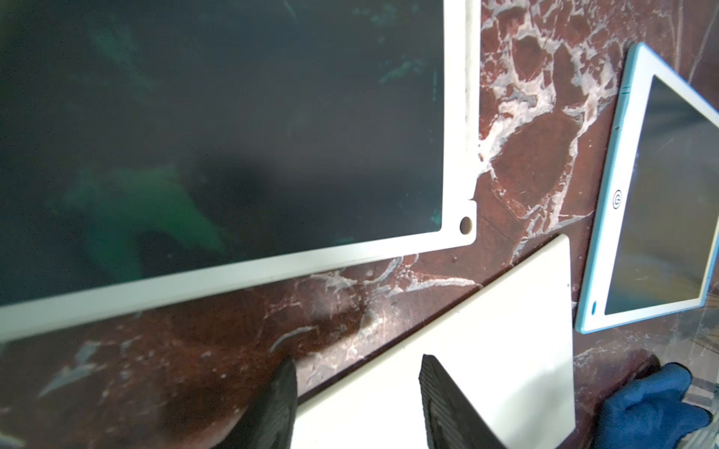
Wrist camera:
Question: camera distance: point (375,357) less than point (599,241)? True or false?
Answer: True

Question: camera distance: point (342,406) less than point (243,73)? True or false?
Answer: False

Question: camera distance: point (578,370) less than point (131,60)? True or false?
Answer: False

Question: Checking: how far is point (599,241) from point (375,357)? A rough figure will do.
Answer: 179 mm

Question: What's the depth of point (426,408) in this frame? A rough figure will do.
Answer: 87 mm

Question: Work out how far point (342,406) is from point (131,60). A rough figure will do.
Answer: 133 mm

